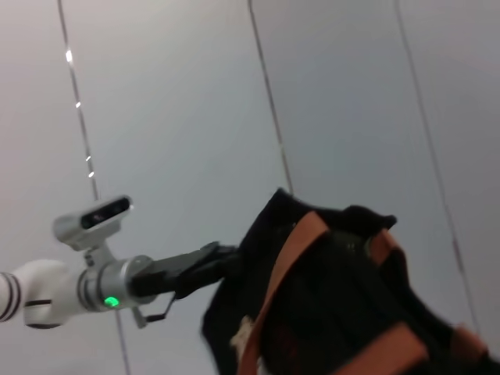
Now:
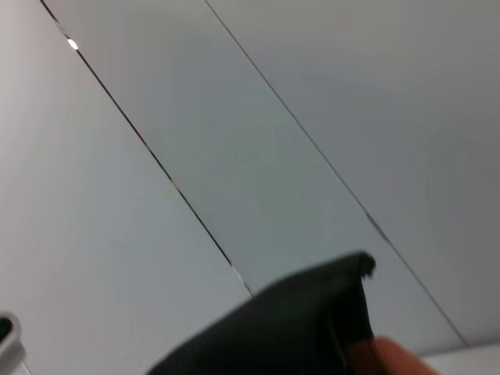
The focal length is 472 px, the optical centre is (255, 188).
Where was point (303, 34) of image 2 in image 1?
[470, 39]
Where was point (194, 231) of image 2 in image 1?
[279, 179]
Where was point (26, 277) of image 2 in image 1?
[130, 162]
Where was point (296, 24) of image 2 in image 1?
[467, 27]
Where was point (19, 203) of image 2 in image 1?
[144, 96]
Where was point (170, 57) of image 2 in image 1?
[326, 12]
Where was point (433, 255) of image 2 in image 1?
out of view
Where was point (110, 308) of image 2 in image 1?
[186, 216]
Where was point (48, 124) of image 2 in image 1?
[191, 34]
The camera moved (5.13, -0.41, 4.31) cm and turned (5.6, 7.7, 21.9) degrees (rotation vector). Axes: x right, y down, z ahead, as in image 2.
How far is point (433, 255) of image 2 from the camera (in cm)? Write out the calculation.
Match in image 1: out of view, so can't triangulate
Depth ≈ 63.4 cm
